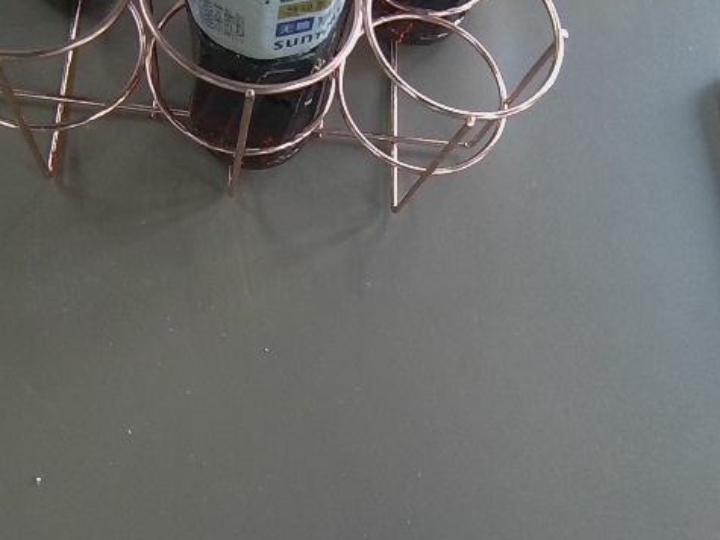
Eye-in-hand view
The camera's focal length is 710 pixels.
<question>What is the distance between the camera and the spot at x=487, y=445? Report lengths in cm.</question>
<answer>36.6 cm</answer>
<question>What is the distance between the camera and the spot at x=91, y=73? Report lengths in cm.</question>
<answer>36.4 cm</answer>
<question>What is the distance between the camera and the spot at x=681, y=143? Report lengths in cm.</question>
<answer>44.5 cm</answer>
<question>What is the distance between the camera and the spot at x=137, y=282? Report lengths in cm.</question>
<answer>34.4 cm</answer>
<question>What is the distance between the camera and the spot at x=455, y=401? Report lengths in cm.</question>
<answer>36.8 cm</answer>
